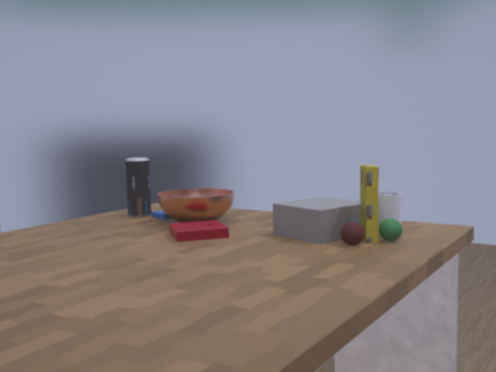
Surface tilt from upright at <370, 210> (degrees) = 0
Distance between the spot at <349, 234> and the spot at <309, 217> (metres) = 0.081
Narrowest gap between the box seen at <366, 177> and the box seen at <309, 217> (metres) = 0.009
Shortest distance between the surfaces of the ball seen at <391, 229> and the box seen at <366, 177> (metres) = 0.004
